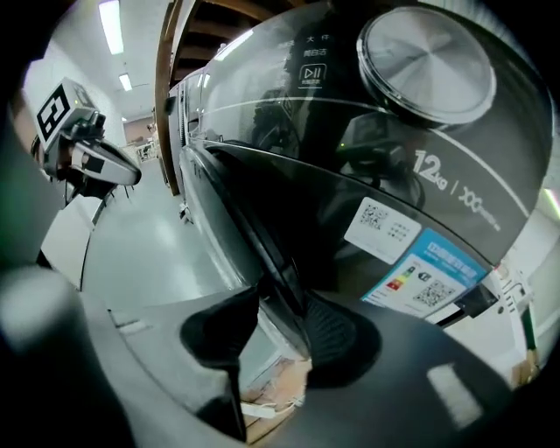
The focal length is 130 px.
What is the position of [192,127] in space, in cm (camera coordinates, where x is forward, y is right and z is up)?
(24.0, -21.0, 23.0)

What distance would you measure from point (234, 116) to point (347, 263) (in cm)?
19.1

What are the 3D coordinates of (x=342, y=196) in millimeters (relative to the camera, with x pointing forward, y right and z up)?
(85, 42, 19)

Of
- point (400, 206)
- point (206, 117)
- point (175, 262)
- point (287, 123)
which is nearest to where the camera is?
point (400, 206)

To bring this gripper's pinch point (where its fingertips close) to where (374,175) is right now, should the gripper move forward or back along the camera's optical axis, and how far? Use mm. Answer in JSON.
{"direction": "back", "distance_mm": 39}

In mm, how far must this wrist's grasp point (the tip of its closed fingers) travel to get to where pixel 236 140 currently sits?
165

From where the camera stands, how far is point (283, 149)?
10.2 cm

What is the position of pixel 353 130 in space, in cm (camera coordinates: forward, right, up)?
(6.4, 4.3, 5.6)

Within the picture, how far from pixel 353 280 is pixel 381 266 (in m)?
0.030

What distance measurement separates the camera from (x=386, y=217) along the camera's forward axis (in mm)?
70

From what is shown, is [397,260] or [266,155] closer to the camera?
[397,260]

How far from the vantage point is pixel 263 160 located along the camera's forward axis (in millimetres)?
126

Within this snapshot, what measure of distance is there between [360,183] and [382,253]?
5.1cm

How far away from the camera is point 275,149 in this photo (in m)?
0.107

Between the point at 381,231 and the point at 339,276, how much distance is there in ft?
0.194

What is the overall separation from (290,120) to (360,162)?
0.061m

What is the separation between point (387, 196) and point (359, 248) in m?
0.042

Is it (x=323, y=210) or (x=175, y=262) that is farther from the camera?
(x=175, y=262)

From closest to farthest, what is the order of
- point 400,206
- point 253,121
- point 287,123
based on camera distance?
point 400,206 → point 287,123 → point 253,121

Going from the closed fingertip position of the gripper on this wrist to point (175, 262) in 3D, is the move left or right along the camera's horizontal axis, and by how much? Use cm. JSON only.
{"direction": "left", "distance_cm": 71.4}

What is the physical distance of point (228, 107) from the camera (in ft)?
0.404

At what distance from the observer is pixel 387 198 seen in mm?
66

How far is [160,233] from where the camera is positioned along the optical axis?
0.917 meters

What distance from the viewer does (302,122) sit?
3.21 inches

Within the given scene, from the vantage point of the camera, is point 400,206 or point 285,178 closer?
point 400,206

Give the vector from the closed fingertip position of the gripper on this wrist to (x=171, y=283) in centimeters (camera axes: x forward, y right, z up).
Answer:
(53.1, -66.8, -31.0)

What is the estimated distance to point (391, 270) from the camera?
0.078 metres
